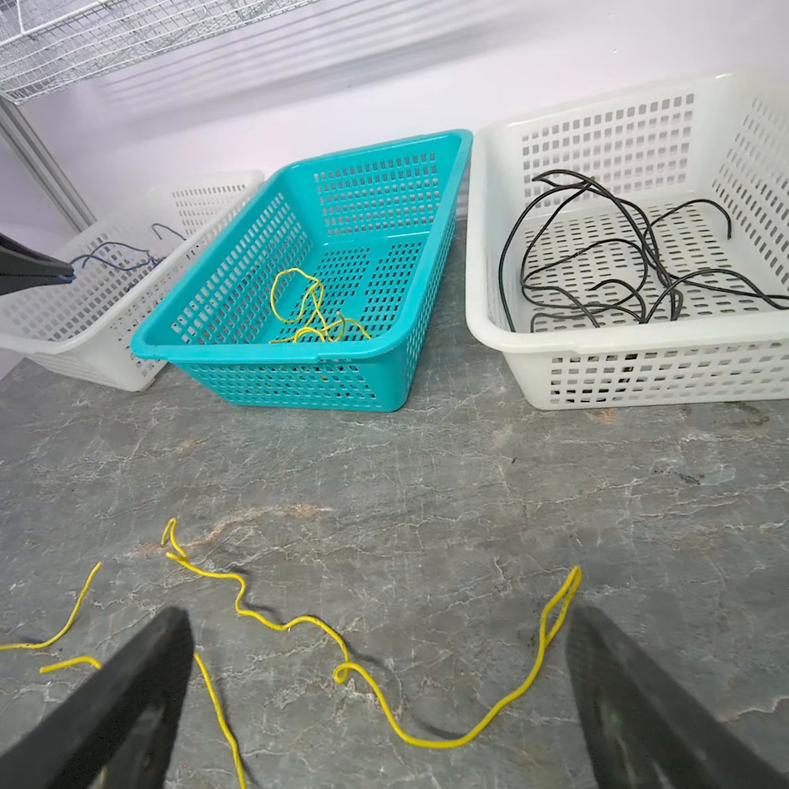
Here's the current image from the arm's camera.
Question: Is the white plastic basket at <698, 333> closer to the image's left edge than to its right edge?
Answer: no

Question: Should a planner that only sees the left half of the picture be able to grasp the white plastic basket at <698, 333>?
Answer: no

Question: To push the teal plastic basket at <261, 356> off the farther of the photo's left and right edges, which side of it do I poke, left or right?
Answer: left

